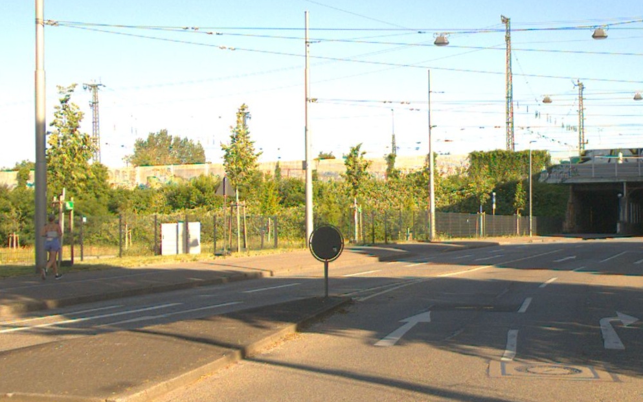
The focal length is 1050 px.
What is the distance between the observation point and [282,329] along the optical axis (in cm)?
1488

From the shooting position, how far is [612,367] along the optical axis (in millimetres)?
11063

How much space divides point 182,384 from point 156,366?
1.00 meters

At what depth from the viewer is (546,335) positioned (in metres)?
14.1

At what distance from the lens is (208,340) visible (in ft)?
43.8

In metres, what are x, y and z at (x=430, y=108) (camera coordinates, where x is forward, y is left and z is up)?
(65.18, -6.82, 5.52)

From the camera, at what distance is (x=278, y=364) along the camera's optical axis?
38.4 ft

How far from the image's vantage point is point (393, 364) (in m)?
11.4

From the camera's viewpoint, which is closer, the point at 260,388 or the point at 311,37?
the point at 260,388

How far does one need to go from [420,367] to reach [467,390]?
1567mm

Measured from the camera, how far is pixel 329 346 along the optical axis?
13.3 m

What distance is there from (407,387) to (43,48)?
2309cm

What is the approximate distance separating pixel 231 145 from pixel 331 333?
30.7 meters

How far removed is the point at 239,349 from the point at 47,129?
64.3ft

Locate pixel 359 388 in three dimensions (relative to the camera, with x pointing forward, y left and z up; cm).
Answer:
(972, -35, -166)

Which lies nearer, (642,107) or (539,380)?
(539,380)

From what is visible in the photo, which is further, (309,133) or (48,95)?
(309,133)

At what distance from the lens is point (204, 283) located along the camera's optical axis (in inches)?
1204

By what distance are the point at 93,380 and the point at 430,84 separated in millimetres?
56771

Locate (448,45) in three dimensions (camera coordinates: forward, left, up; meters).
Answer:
(40.67, -4.95, 5.79)

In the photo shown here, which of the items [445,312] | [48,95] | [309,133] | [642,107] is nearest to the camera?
[445,312]

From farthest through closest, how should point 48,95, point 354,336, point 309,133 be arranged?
point 309,133
point 48,95
point 354,336

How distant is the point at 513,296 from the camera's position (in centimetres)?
2218
